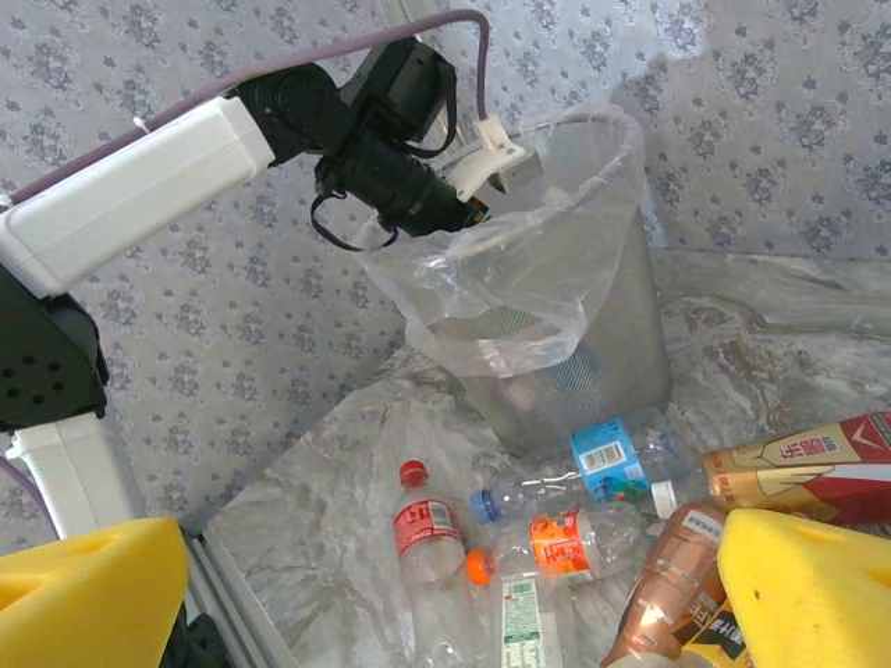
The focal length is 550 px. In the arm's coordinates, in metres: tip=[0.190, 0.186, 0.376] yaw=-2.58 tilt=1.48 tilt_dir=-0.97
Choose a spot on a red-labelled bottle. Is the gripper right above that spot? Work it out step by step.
Red-labelled bottle: pixel (426, 526)
Spot straight below the gripper: below the image
Offset right in the image ≈ -0.154 m
Offset up in the image ≈ 0.275 m
Image right, in the arm's axes = (cos(yaw), sin(yaw)) = (cos(-2.58), sin(-2.58)) = (-0.846, -0.533)
Image up, in the arm's axes = (-sin(yaw), cos(yaw)) = (0.533, -0.846)
Move = offset right × image right + offset up × image up = -0.154 × (-0.846, -0.533) + 0.275 × (0.533, -0.846) = (0.277, -0.151) m
Target = tip + move = (0.190, 0.186) + (0.277, -0.151) = (0.467, 0.035) m
Length of the move = √(0.277² + (-0.151)²) = 0.315 m
Lined up (within 0.02 m)? 0.315 ≥ 0.02, so no
